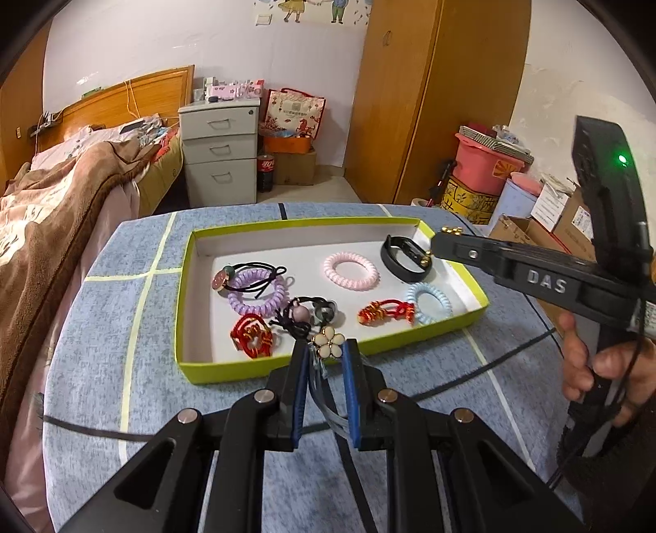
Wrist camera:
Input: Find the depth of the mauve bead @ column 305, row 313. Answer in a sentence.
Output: By my estimate, the mauve bead @ column 305, row 313 is 0.198 m from the camera.
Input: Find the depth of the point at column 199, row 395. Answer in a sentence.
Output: By my estimate, the point at column 199, row 395 is 0.149 m from the camera.
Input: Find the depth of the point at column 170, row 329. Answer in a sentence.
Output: By my estimate, the point at column 170, row 329 is 0.183 m from the camera.
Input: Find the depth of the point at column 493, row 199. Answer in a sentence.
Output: By my estimate, the point at column 493, row 199 is 0.883 m from the camera.
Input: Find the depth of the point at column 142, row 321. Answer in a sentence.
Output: By my estimate, the point at column 142, row 321 is 0.179 m from the camera.
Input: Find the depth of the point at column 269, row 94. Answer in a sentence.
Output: By my estimate, the point at column 269, row 94 is 1.124 m from the camera.
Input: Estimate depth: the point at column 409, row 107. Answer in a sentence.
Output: The point at column 409, row 107 lies at roughly 0.799 m from the camera.
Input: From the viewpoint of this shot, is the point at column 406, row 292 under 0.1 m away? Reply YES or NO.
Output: NO.
